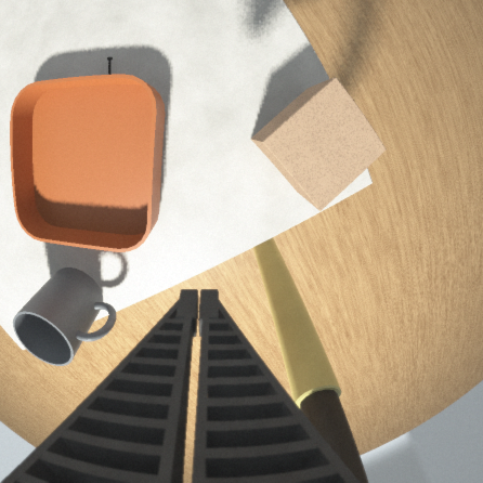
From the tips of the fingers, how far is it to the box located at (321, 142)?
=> ~15.8 centimetres
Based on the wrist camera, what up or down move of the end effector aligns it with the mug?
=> 10.6 centimetres down
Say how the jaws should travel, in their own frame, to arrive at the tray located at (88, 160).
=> 13.4 centimetres to the left / 4.9 centimetres up / 18.2 centimetres forward
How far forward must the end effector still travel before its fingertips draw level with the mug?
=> ~11.1 centimetres
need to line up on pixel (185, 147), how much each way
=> 2.2 centimetres to the left / 5.8 centimetres up
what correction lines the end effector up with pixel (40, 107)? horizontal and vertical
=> 19.7 centimetres to the left / 11.9 centimetres up
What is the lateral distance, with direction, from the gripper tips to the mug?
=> 15.5 centimetres to the left
